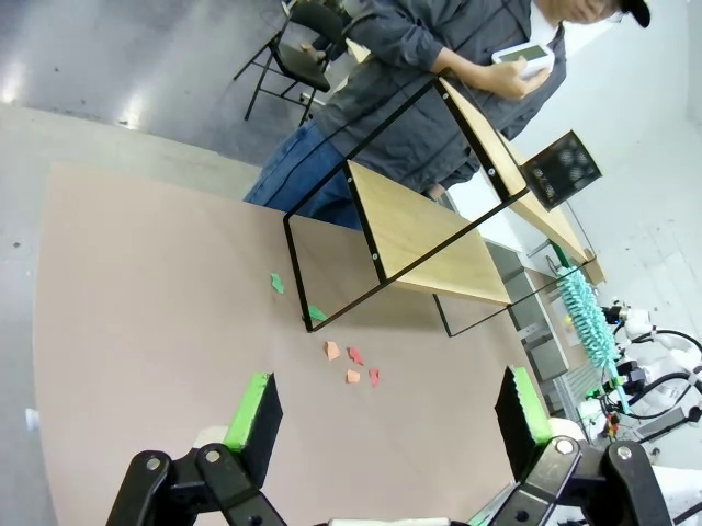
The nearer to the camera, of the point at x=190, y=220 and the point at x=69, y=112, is the point at x=190, y=220.
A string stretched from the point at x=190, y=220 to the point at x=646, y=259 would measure 117.0 inches.
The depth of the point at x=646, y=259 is 93.0 inches.
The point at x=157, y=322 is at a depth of 16.9 inches.
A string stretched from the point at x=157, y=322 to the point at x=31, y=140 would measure 65.3 inches.
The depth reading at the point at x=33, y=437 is 30.4 inches.
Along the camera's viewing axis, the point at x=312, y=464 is 18.4 inches out.
